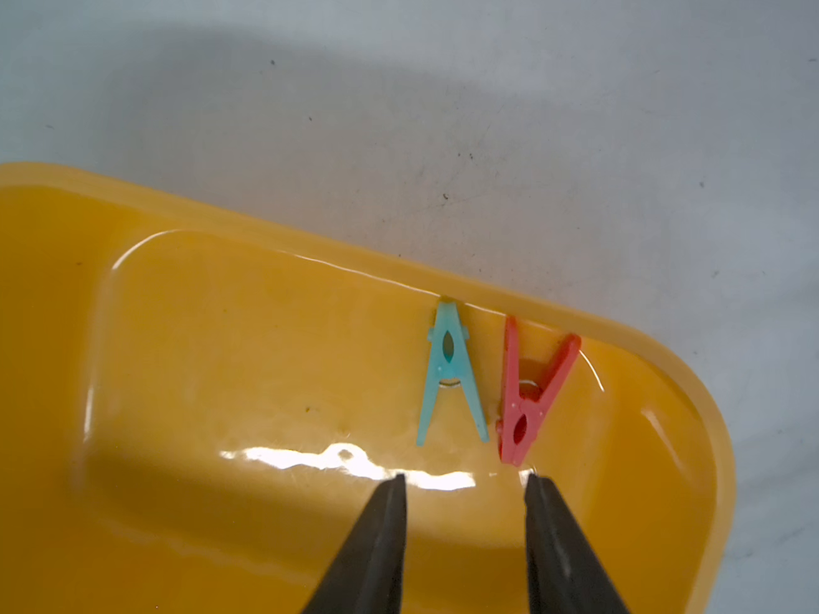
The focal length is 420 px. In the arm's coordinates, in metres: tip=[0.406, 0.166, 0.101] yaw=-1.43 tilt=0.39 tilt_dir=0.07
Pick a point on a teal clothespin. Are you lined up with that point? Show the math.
Teal clothespin: pixel (454, 375)
Spot straight below the gripper: (466, 382)
Gap right in the picture ≈ -0.005 m
Gap up in the picture ≈ 0.003 m
Picture right, in the arm's axes = (cos(yaw), sin(yaw)) = (cos(-1.43), sin(-1.43)) = (0.140, -0.990)
Picture up, in the arm's axes = (-sin(yaw), cos(yaw)) = (0.990, 0.140)
Move = gap right * picture right + gap up * picture up = -0.005 * (0.140, -0.990) + 0.003 * (0.990, 0.140) = (0.002, 0.005) m
Target = tip + move = (0.406, 0.166) + (0.002, 0.005) = (0.408, 0.171) m
Length of the move = sqrt(0.002^2 + 0.005^2) = 0.005 m
Lined up (within 0.02 m)? 0.005 < 0.02, so yes
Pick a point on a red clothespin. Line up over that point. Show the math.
Red clothespin: pixel (530, 401)
Spot straight below the gripper: (466, 382)
Gap right in the picture ≈ 0.026 m
Gap up in the picture ≈ -0.005 m
Picture right, in the arm's axes = (cos(yaw), sin(yaw)) = (cos(-1.43), sin(-1.43)) = (0.140, -0.990)
Picture up, in the arm's axes = (-sin(yaw), cos(yaw)) = (0.990, 0.140)
Move = gap right * picture right + gap up * picture up = 0.026 * (0.140, -0.990) + (-0.005) * (0.990, 0.140) = (-0.001, -0.026) m
Target = tip + move = (0.406, 0.166) + (-0.001, -0.026) = (0.405, 0.140) m
Length of the move = sqrt((-0.001)^2 + (-0.026)^2) = 0.026 m
Lined up before moving (within 0.02 m)? 0.026 >= 0.02, so no
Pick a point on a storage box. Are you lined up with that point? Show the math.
Storage box: pixel (207, 375)
Spot straight below the gripper: (466, 382)
Gap right in the picture ≈ -0.107 m
Gap up in the picture ≈ 0.001 m
Picture right, in the arm's axes = (cos(yaw), sin(yaw)) = (cos(-1.43), sin(-1.43)) = (0.140, -0.990)
Picture up, in the arm's axes = (-sin(yaw), cos(yaw)) = (0.990, 0.140)
Move = gap right * picture right + gap up * picture up = -0.107 * (0.140, -0.990) + 0.001 * (0.990, 0.140) = (-0.014, 0.106) m
Target = tip + move = (0.406, 0.166) + (-0.014, 0.106) = (0.392, 0.272) m
Length of the move = sqrt((-0.014)^2 + 0.106^2) = 0.107 m
Lined up (within 0.02 m)? 0.107 >= 0.02, so no
